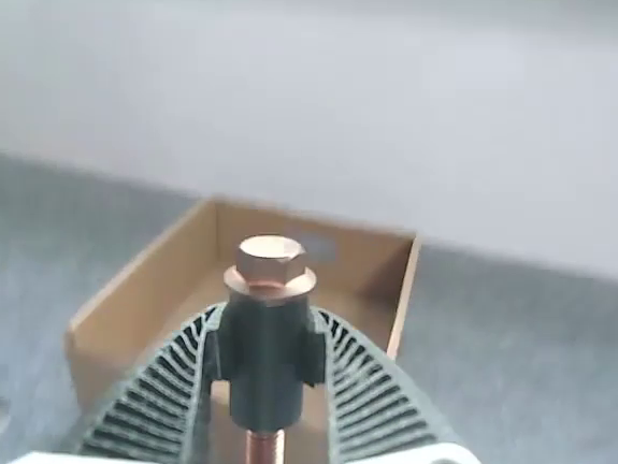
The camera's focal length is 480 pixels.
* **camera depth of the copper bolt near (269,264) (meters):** 0.114
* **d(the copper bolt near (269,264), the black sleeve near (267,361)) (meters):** 0.024
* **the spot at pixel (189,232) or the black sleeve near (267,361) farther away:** spot at pixel (189,232)
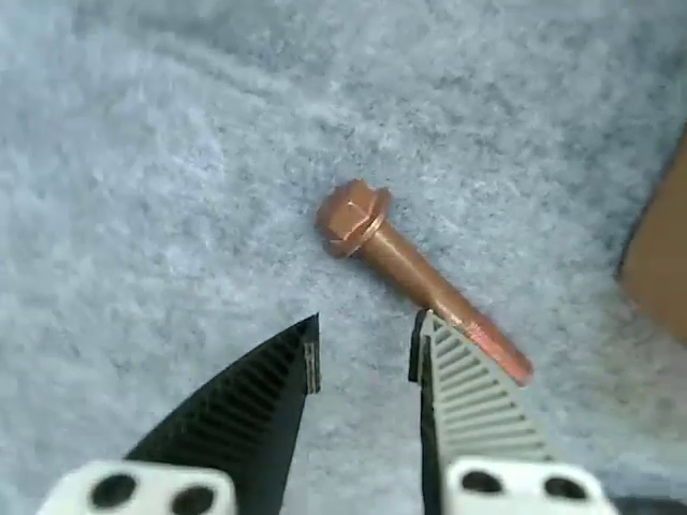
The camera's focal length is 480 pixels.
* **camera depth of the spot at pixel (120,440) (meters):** 0.147
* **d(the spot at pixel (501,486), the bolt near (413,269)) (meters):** 0.056
